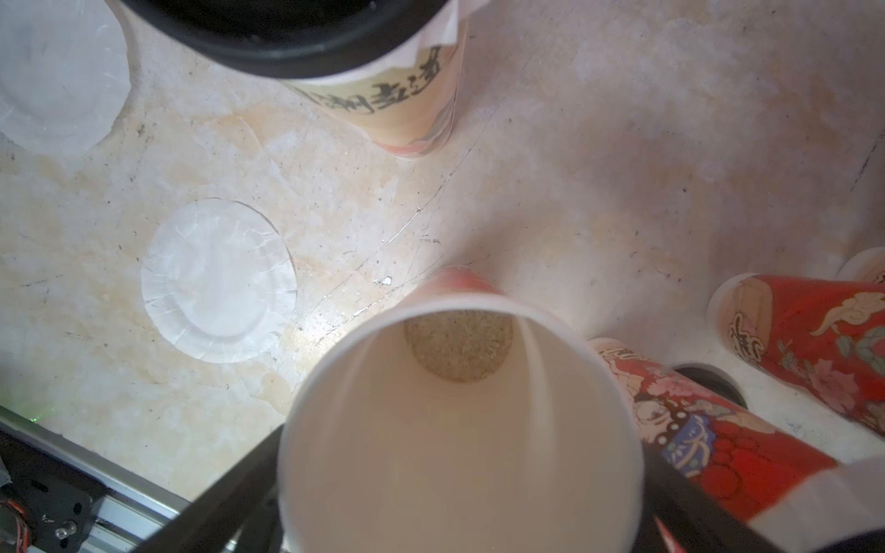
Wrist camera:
pointing at the black lid at pixel [284, 39]: required horizontal and vertical move
=> Left 31 millimetres / up 98 millimetres.
